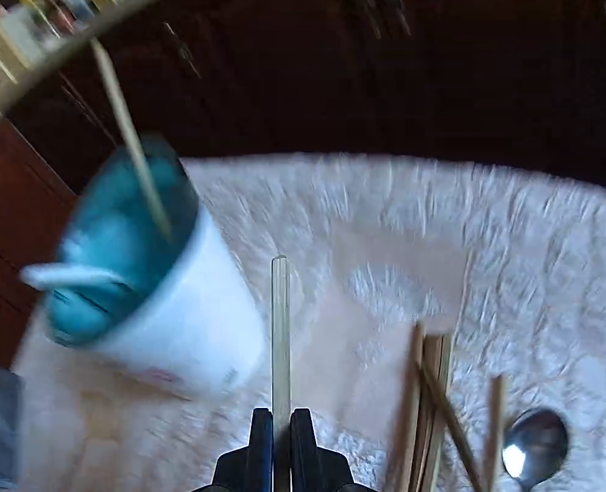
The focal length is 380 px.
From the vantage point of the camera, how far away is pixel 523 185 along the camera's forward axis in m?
0.201

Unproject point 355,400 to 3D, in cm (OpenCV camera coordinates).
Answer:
(3.1, 8.7, 20.1)

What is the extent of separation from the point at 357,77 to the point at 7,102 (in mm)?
1058

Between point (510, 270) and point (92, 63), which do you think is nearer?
point (510, 270)

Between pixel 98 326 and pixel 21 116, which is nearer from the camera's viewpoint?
pixel 98 326

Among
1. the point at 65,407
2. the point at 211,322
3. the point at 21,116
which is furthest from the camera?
the point at 21,116

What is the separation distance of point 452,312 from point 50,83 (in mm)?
1109

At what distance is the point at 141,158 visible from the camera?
0.191 m

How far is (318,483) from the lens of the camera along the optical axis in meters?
0.074

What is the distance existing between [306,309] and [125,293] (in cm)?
12.1

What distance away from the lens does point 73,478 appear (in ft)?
0.711

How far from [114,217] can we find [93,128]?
91.3 cm

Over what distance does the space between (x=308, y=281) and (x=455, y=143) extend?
1.996 feet

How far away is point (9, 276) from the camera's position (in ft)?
3.193

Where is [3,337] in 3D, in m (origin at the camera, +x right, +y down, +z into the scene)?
(-1.000, 0.251, 0.940)

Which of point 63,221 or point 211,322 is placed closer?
point 211,322

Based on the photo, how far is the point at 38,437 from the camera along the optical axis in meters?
0.256

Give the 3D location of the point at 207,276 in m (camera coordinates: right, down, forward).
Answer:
(-0.048, 0.015, 0.188)

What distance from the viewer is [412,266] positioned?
0.229 meters

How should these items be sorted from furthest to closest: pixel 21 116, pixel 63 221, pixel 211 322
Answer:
pixel 63 221, pixel 21 116, pixel 211 322

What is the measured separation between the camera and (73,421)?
255 mm

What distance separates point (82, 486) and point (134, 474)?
0.058m

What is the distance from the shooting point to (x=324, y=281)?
0.258 meters
